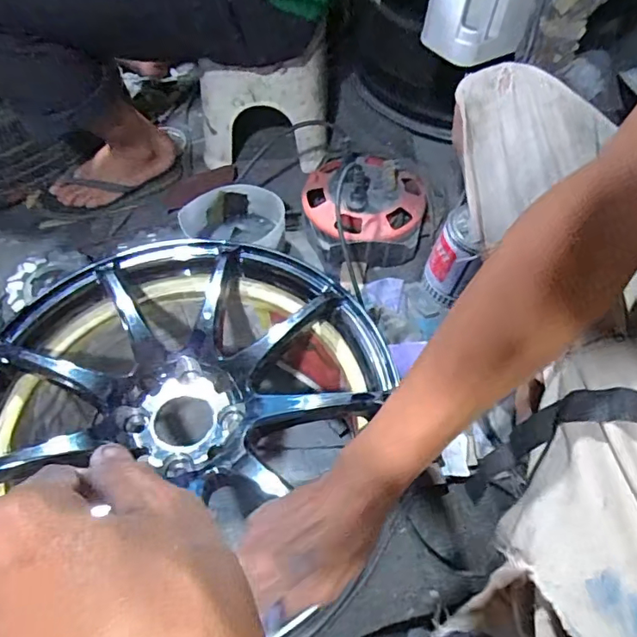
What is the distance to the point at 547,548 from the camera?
0.338 m

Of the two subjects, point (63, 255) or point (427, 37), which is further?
point (63, 255)

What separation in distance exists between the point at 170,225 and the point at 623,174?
2.525ft

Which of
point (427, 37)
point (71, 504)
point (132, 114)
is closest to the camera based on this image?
point (71, 504)

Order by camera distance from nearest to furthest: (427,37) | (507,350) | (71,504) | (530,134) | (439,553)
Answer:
(71,504)
(507,350)
(530,134)
(439,553)
(427,37)

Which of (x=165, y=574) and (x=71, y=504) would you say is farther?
(x=71, y=504)

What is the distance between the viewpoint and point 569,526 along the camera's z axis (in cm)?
33.3

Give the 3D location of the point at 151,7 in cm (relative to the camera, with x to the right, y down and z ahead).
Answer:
(-21.1, -39.5, 66.4)

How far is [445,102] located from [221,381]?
747 mm

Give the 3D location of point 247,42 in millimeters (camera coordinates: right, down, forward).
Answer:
(-105, -407, 773)

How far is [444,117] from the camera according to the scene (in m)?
1.032

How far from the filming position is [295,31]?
78.6cm

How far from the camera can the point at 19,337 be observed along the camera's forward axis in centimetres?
56.4

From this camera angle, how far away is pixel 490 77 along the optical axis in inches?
19.86

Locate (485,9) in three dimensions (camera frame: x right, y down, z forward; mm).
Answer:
(206, -381, 644)

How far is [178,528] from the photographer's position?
0.145 metres

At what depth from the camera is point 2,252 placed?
87.6 cm

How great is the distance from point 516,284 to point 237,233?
606 mm

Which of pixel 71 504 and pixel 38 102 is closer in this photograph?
pixel 71 504

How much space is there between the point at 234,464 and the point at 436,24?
0.603 m

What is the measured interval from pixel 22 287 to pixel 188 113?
1.639 ft

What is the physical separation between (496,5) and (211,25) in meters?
0.377

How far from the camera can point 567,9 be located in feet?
2.084
